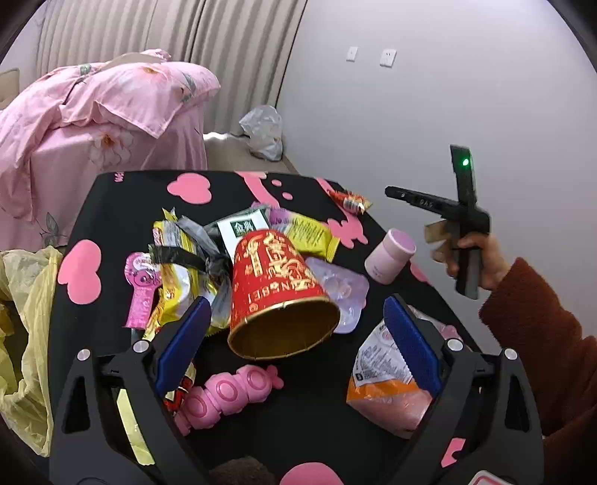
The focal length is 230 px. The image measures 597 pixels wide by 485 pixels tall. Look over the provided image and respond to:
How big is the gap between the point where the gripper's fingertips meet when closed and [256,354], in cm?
5.6

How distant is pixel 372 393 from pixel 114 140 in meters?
0.527

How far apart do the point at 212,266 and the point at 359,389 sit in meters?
0.170

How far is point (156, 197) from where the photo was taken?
287mm

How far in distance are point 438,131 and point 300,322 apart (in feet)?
2.530

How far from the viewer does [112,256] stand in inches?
7.50

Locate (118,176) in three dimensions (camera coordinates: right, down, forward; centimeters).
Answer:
(-29.6, -10.4, 28.9)

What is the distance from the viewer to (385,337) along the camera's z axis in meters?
0.208

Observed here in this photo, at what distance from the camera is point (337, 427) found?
0.144 meters

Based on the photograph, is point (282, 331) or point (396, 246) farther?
point (396, 246)

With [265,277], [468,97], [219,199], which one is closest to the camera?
[265,277]

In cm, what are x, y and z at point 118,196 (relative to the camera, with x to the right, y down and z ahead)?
(-25.9, -6.2, 25.9)

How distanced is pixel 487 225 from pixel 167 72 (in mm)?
582

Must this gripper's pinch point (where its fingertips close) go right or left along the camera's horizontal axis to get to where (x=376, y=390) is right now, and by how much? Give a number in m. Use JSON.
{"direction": "right", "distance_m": 0.068}

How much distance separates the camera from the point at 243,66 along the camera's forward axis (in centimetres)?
158.4

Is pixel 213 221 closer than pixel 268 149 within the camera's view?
Yes

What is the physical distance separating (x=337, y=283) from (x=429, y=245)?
2.012ft

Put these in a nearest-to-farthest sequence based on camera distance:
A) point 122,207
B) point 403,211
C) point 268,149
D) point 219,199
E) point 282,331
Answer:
point 282,331
point 122,207
point 219,199
point 403,211
point 268,149

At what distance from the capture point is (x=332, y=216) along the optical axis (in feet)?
1.341

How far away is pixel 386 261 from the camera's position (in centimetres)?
29.8

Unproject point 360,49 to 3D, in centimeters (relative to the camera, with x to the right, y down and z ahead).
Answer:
(33.5, -97.6, 84.7)

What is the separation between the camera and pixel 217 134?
1958 mm

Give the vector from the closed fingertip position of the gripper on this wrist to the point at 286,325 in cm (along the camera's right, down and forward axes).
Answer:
(-0.7, 3.0, 3.4)

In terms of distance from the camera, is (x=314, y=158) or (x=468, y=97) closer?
(x=468, y=97)

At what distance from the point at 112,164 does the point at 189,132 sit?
18.2 centimetres

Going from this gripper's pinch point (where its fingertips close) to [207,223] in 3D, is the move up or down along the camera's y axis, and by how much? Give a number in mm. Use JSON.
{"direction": "up", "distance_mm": 54}

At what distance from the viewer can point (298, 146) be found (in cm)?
157.6
